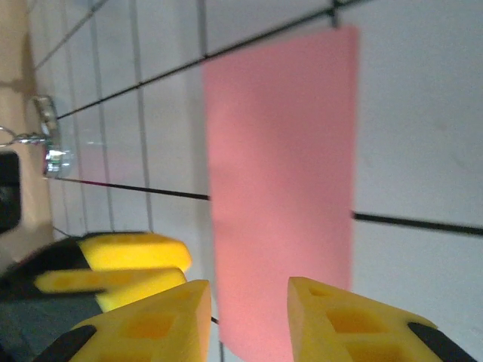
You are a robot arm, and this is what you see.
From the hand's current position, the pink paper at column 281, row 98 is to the right.
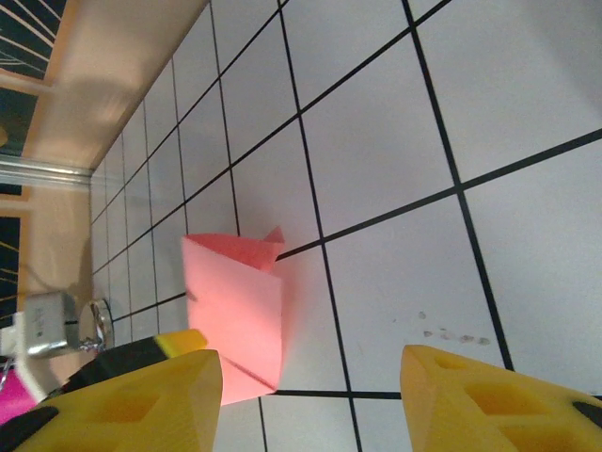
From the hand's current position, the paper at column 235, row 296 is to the left.
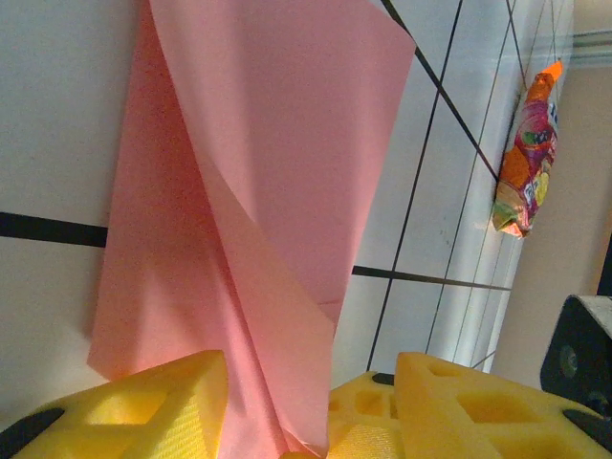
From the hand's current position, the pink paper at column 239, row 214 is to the left.
